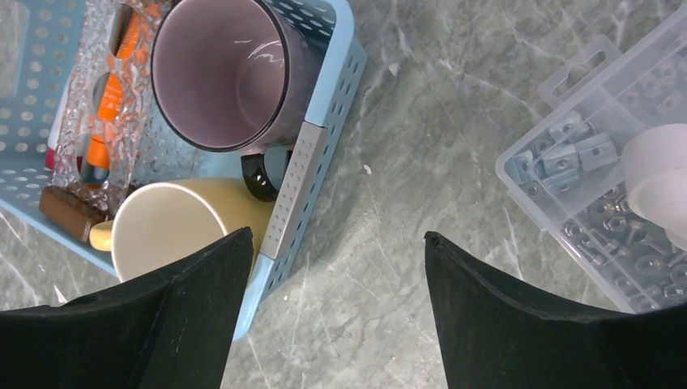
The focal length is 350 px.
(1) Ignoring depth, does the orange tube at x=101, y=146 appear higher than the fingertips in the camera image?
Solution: Yes.
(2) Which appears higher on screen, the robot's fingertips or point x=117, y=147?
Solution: Point x=117, y=147.
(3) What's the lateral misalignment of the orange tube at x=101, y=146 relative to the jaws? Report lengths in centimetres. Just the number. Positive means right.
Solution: -17
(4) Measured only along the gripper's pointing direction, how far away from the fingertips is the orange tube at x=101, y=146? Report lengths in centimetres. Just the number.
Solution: 10
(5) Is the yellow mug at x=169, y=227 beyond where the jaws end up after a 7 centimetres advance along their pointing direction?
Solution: No.
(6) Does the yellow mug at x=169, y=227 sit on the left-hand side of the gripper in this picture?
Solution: Yes.
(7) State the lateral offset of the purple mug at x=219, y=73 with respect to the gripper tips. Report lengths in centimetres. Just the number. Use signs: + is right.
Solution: -9
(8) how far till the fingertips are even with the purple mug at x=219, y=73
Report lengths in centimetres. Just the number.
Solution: 14
